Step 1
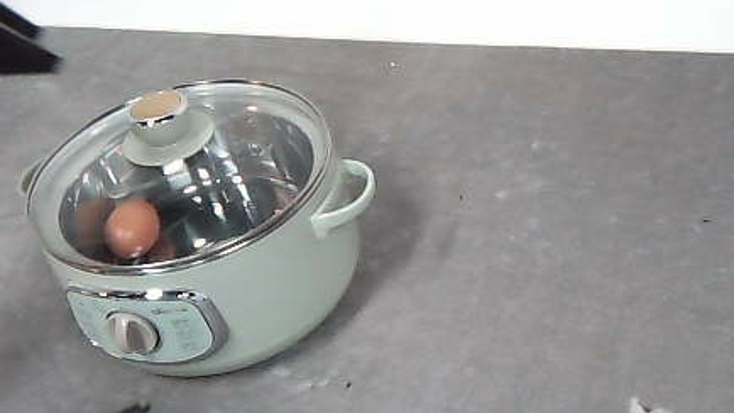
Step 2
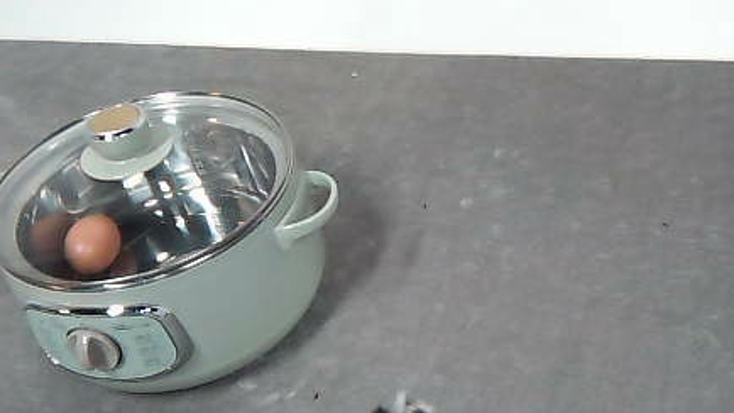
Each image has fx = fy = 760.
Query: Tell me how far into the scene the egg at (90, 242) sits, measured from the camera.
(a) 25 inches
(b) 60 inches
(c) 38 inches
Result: a
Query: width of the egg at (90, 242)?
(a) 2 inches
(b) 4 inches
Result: a
